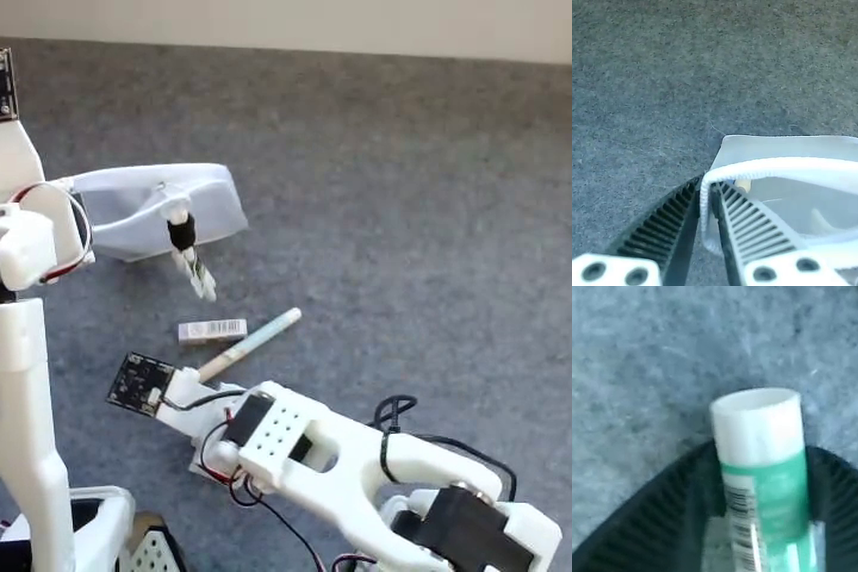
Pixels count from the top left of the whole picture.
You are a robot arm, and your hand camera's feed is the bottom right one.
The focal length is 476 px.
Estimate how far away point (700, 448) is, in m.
0.115
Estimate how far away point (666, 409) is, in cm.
11.5
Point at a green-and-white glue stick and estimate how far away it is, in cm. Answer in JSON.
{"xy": [763, 496], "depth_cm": 10.3}
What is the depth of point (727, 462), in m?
0.104
